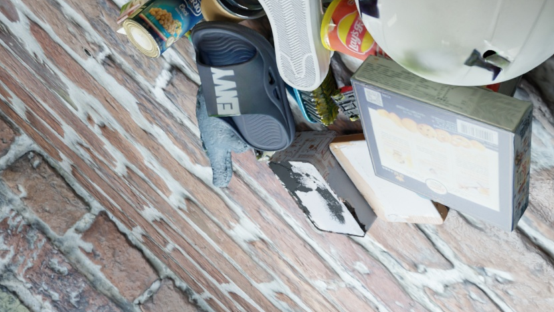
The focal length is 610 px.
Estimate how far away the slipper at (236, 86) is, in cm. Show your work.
Edges: (225, 21), (259, 150)
Real span across the line of sight ≈ 18.6 cm
Apparent span = √((259 − 225)² + (150 − 21)²) = 133 px
Distance = focal length × real span ÷ apparent span = 610 × 18.6 ÷ 133 = 85.3 cm
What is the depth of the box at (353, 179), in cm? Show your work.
Edges: (260, 158), (447, 212)
Real span across the line of sight ≈ 30.9 cm
Apparent span = √((447 − 260)² + (212 − 158)²) = 195 px
Distance = focal length × real span ÷ apparent span = 610 × 30.9 ÷ 195 = 96.7 cm
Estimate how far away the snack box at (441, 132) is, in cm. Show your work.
Edges: (358, 111), (530, 164)
Real span across the line of sight ≈ 19.6 cm
Apparent span = √((530 − 358)² + (164 − 111)²) = 180 px
Distance = focal length × real span ÷ apparent span = 610 × 19.6 ÷ 180 = 66.4 cm
